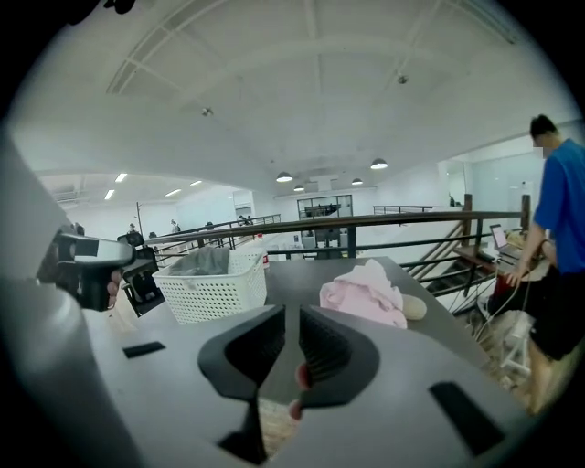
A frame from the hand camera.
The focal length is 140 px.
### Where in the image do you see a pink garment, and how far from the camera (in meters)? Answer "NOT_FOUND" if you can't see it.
(365, 292), 0.30 m

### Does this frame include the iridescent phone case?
No

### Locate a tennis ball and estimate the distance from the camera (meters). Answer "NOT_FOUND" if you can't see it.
NOT_FOUND

